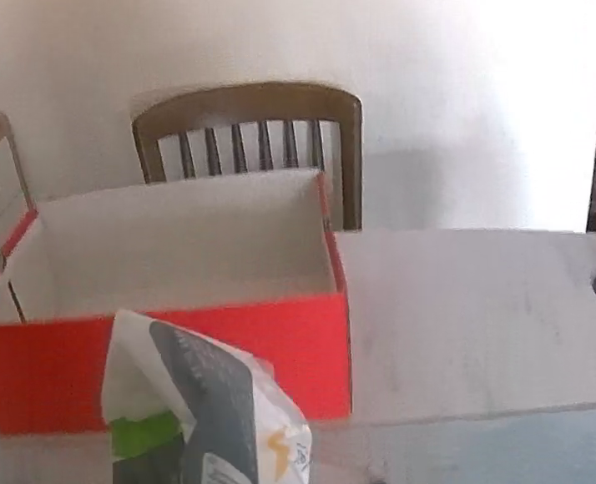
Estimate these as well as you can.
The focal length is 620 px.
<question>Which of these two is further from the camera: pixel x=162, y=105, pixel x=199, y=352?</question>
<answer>pixel x=162, y=105</answer>
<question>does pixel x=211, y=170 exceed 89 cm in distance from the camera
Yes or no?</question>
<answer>yes</answer>
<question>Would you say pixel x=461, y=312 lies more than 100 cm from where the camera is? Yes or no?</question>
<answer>no</answer>
